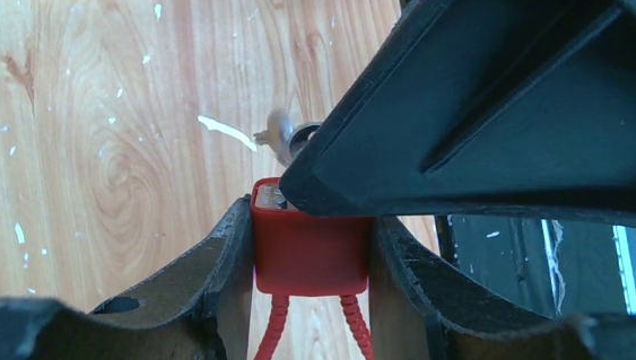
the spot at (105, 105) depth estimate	23.6 cm
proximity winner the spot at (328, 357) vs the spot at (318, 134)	the spot at (318, 134)
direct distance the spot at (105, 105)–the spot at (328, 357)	17.2 cm
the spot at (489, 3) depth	8.3 cm
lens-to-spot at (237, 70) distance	25.5 cm
